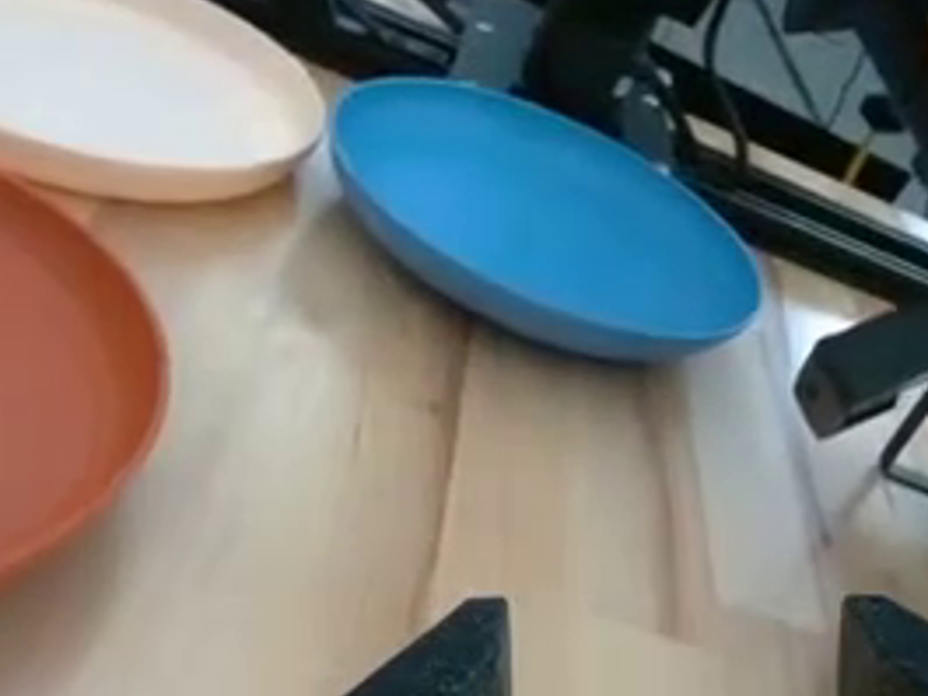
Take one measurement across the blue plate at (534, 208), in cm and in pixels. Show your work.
True size ≈ 18.9 cm
Opposite edges: (331, 120), (744, 327)
Apparent size = √((744 - 331)² + (327 - 120)²) = 462 px
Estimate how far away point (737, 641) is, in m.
0.36
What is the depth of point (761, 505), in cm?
43.3
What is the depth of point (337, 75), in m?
0.58
